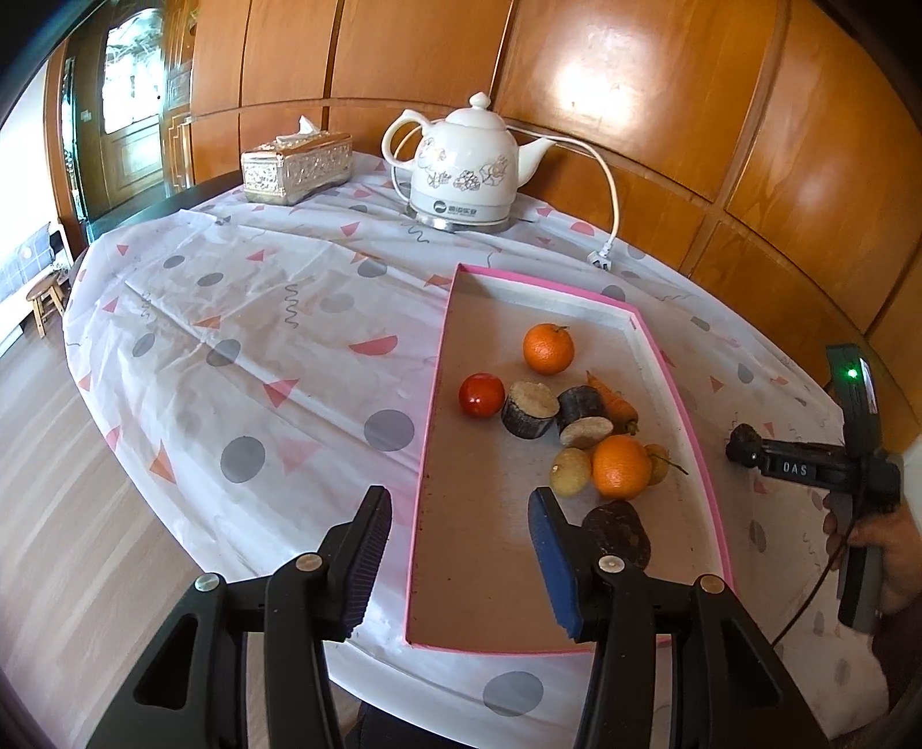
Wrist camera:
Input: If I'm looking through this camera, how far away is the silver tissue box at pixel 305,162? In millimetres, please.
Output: 423
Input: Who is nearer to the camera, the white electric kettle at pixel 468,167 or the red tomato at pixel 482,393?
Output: red tomato
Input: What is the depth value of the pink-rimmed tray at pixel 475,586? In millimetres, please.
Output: 161
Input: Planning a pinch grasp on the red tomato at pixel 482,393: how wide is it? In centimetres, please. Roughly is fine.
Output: 3
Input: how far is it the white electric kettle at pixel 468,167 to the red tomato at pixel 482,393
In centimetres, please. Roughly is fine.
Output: 32
